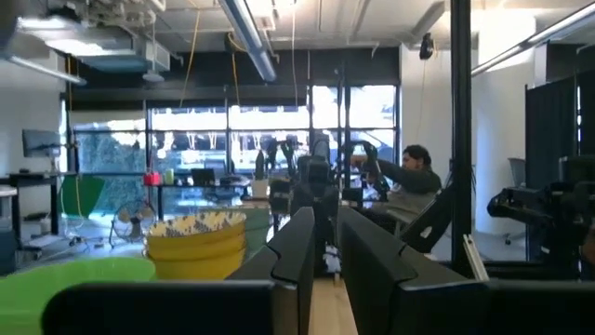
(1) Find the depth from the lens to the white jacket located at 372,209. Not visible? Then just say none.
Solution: none
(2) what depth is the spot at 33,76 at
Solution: 3.95 metres
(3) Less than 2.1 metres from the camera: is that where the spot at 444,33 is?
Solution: no
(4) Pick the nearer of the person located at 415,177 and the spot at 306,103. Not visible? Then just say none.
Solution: the person located at 415,177
